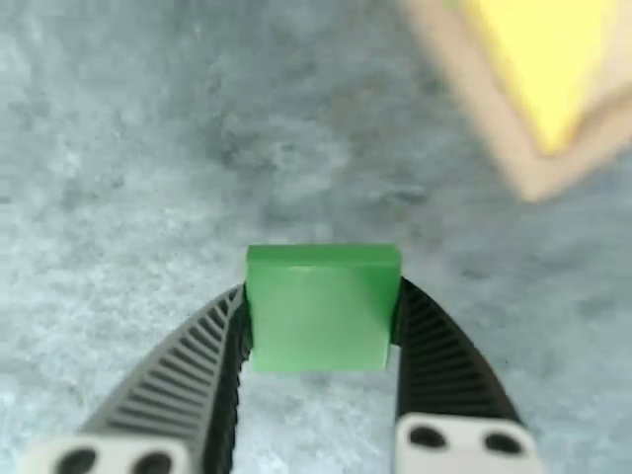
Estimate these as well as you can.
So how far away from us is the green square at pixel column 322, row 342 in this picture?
Roughly 12.2 centimetres.

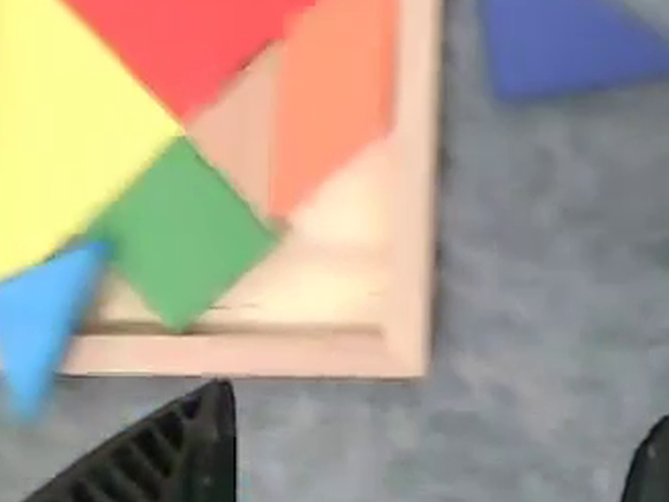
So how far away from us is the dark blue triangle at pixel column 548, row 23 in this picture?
Roughly 23.4 centimetres.

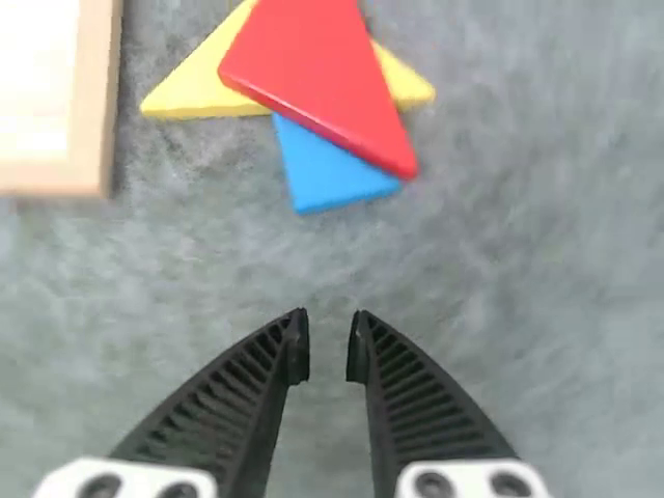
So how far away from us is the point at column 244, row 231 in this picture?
Roughly 15.0 centimetres.

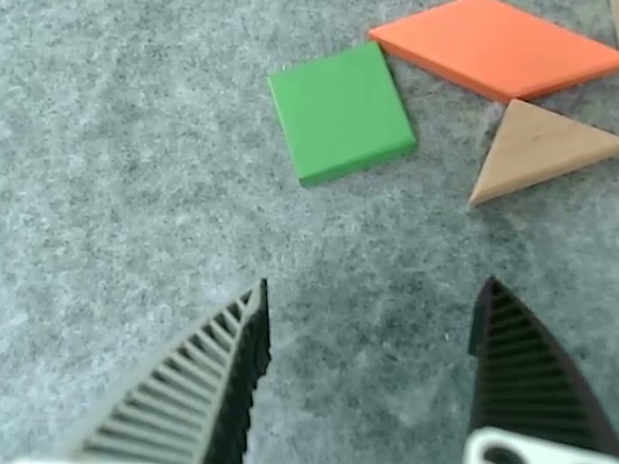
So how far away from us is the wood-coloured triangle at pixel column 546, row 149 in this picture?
Roughly 13.6 centimetres.

